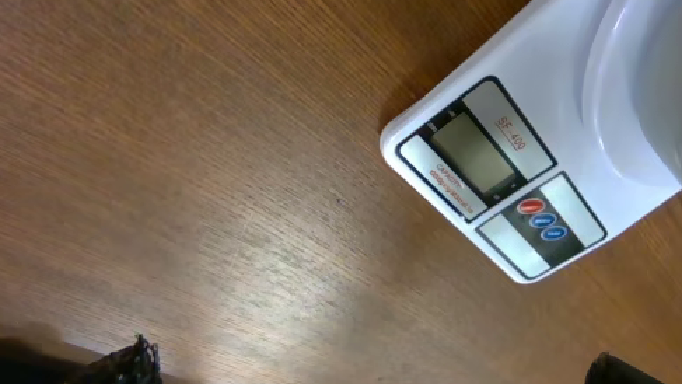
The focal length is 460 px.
Depth of point (322, 251) from the viewer, in centimetres? Format: JSON Answer: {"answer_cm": 26}
Estimate, in the real 3D scene, the distance from point (593, 279) to point (322, 251). Report lengths in centimetres. Format: JSON Answer: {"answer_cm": 20}
Pick the nearer of point (126, 55) and point (276, 203). Format: JSON Answer: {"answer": "point (126, 55)"}
what is distance of point (593, 279) to the camera
Report lengths in centimetres. Format: JSON Answer: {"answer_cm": 31}
